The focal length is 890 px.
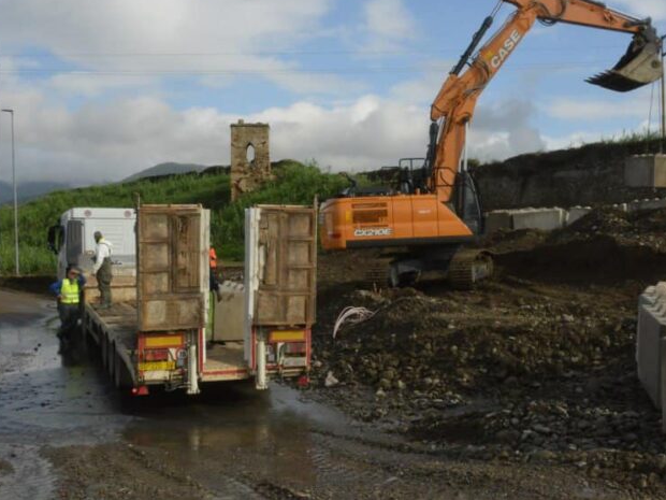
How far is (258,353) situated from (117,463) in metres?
2.55

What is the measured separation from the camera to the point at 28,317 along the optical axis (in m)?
23.6

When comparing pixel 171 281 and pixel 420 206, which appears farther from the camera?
pixel 420 206

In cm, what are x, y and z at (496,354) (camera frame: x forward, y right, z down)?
(1154, 213, 135)

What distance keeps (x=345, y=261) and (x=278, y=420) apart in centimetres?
1513

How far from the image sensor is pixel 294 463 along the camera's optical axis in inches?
315

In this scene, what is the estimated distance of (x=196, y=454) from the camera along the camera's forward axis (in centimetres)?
850

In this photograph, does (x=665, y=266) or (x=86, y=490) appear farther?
(x=665, y=266)

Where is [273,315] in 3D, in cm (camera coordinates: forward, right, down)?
(1028, -68, 75)

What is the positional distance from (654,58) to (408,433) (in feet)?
39.9

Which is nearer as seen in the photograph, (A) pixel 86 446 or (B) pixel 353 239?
(A) pixel 86 446

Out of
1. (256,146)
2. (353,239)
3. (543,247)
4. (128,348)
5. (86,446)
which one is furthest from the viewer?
(256,146)

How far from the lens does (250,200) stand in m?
45.7

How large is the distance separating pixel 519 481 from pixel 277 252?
449 centimetres

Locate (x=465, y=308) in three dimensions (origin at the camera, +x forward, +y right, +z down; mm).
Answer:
(15414, 2300, 1006)

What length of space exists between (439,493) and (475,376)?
4767 millimetres

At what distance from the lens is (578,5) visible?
62.2ft

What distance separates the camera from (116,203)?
190 feet

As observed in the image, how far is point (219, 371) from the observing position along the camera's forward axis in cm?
1033

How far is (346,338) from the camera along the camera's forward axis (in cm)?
1476

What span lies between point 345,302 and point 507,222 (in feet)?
31.0

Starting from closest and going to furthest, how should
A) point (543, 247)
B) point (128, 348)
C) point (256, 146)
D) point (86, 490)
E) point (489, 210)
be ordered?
point (86, 490) < point (128, 348) < point (543, 247) < point (489, 210) < point (256, 146)

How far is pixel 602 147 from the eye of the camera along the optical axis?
102ft
